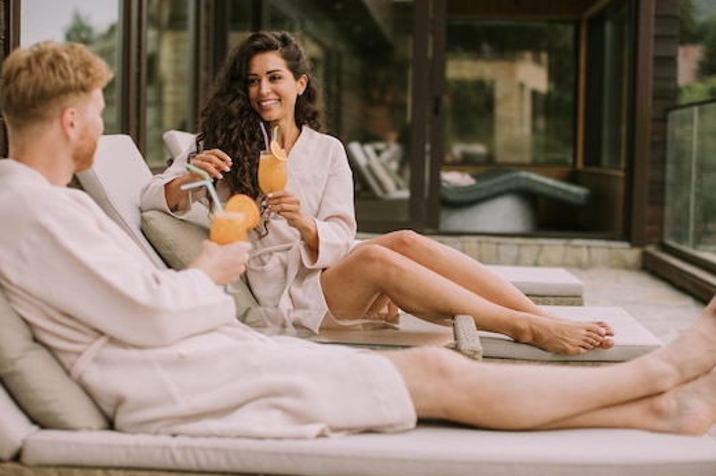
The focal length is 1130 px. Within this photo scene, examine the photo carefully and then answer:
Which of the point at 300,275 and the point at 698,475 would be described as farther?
the point at 300,275

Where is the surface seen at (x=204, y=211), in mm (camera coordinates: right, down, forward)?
(-486, -85, 3568)

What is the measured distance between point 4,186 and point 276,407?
2.09 feet

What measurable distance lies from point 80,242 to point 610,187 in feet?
26.6

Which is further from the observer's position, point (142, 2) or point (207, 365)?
point (142, 2)

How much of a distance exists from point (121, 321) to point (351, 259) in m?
1.30

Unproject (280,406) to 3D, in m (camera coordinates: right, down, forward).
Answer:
(-0.14, 0.31, 2.08)

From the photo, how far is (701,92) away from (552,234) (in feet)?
10.0

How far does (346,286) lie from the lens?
3278 millimetres

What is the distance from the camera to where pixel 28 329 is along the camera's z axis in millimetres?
2070

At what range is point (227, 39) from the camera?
8373 mm

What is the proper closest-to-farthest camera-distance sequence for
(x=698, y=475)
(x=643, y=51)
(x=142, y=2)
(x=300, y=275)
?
(x=698, y=475)
(x=300, y=275)
(x=142, y=2)
(x=643, y=51)

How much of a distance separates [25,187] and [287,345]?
61cm

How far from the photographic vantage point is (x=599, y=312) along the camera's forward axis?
12.2 ft

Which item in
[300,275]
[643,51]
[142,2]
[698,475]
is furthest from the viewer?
[643,51]

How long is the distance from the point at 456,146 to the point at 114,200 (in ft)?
29.3

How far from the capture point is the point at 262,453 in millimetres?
1993

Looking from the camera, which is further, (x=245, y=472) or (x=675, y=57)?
(x=675, y=57)

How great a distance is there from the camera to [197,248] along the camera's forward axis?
11.1 ft

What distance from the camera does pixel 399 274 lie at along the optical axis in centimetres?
314

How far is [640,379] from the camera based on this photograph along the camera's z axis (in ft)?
7.48

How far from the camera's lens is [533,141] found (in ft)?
38.8

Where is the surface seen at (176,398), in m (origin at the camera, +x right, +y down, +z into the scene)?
(-0.33, 0.29, 2.06)
